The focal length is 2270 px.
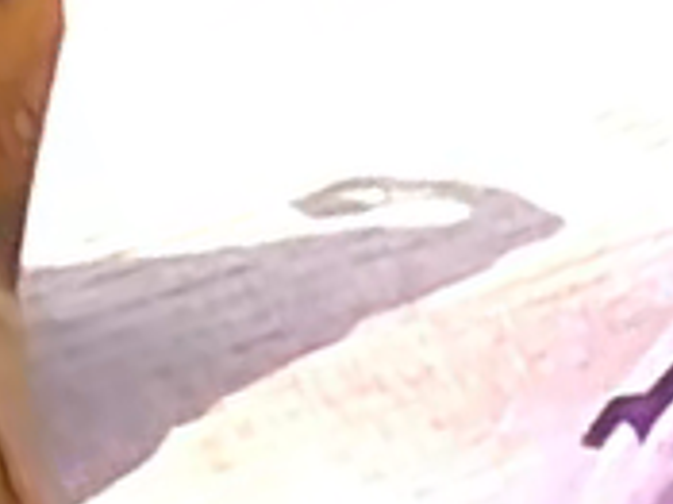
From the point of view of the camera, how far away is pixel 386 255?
1.303 metres

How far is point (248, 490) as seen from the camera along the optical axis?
1082mm

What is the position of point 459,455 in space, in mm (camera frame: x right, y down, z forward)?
(58, 97, 1075)

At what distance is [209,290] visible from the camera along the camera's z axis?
1.274 meters

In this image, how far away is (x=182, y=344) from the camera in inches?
48.11

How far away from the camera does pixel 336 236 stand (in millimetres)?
1312

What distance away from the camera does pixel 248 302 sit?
1267mm

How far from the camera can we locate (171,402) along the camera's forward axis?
1186mm

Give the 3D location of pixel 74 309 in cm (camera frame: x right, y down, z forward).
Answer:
(-14.2, 3.1, 123.7)

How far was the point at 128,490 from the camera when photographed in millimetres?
1098

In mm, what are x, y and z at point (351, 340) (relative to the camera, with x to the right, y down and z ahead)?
(8, 48, 1224)

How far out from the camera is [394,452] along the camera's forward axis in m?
1.094
